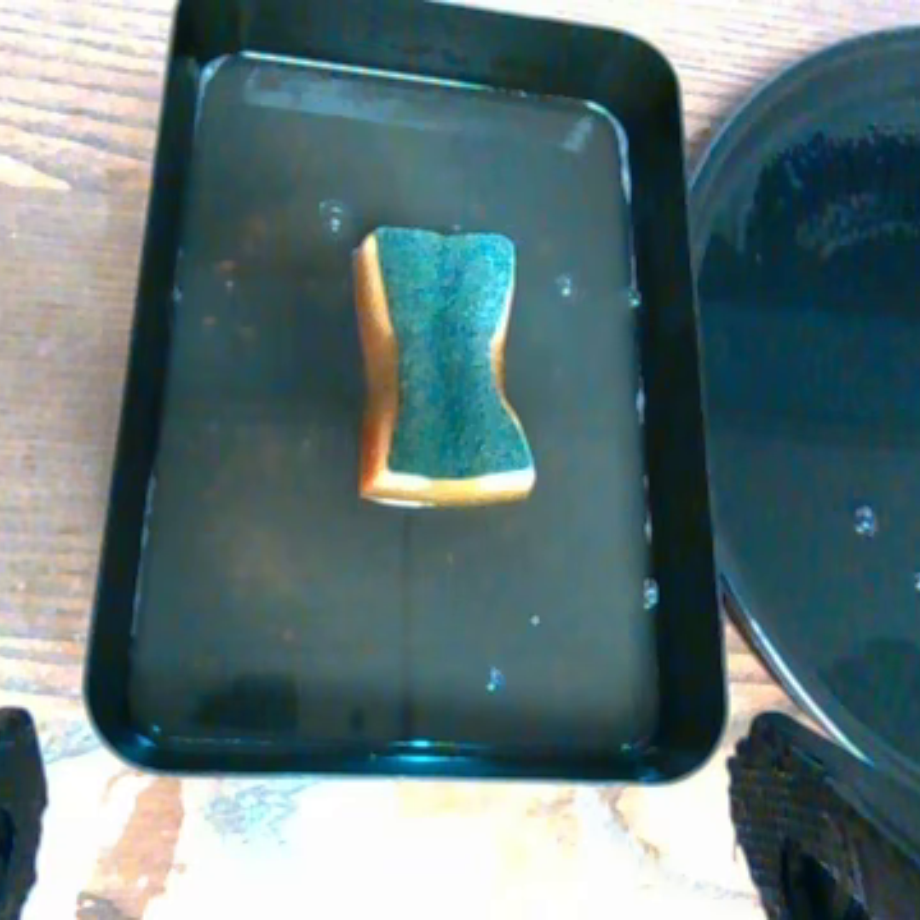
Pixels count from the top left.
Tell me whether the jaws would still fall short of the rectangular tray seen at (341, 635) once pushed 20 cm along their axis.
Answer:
No.
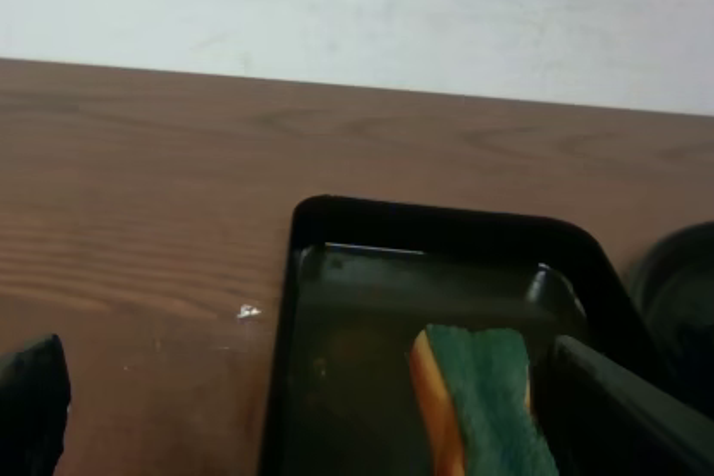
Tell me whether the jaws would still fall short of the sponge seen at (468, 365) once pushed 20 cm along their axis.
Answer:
No.
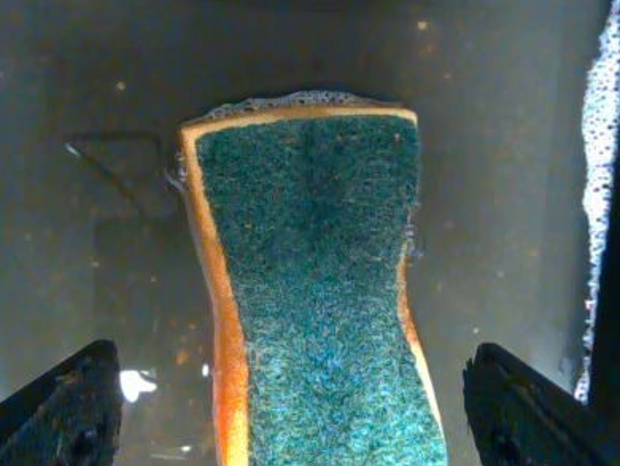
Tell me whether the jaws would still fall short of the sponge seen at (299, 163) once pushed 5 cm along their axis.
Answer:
No.
